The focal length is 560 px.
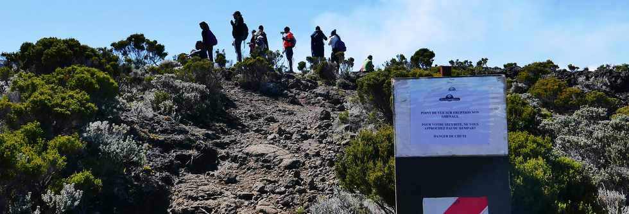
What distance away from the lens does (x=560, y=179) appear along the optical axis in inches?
205

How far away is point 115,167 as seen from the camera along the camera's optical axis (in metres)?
6.09

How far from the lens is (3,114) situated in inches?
250

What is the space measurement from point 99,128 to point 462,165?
4602mm

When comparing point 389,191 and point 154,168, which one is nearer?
point 389,191

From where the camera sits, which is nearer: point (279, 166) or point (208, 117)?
point (279, 166)

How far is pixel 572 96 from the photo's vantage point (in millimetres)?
11648

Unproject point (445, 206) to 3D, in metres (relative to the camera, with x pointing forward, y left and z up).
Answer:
(3.61, -0.84, -0.64)

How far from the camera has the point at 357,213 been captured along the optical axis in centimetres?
514

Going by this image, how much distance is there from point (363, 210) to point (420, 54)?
12584mm

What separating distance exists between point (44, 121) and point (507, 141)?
5.05 meters

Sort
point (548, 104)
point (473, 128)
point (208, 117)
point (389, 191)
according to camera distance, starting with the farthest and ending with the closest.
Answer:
point (548, 104) > point (208, 117) > point (389, 191) > point (473, 128)

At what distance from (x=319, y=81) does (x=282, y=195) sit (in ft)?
25.9

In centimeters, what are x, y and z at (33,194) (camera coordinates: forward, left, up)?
(522, 261, -81)

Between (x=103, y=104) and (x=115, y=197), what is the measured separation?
7.83 ft

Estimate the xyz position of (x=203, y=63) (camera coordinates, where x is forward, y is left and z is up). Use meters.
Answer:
(11.52, 2.28, 0.89)

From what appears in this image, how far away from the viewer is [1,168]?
4773 millimetres

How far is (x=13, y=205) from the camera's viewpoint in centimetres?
495

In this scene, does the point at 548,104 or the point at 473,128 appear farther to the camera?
the point at 548,104

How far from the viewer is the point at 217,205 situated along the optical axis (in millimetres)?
6262

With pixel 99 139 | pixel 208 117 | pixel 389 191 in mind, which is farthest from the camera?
pixel 208 117

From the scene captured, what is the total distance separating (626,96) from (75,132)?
1266 centimetres

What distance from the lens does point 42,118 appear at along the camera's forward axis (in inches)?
247
